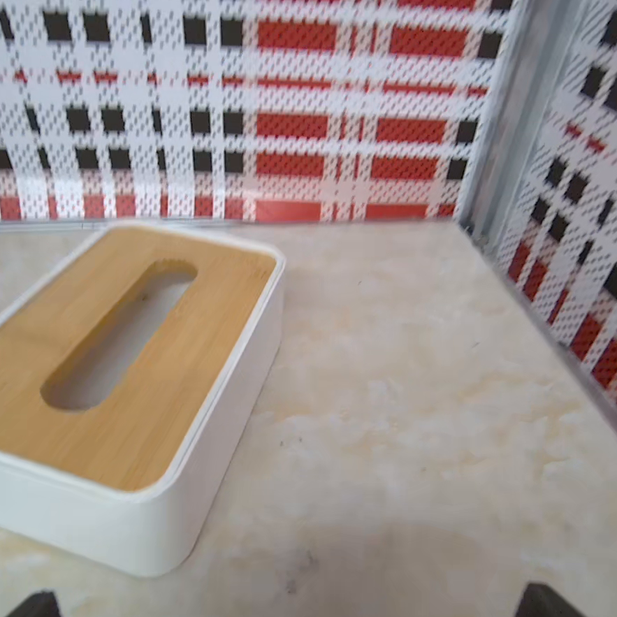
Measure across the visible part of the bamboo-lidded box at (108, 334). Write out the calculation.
True span ≈ 18.1 cm
Edges: (23, 534), (155, 226)
Span in pixels = √((155 - 23)² + (534 - 226)²) = 335 px
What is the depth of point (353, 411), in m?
0.285
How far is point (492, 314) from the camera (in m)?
0.359
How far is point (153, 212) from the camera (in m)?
0.481
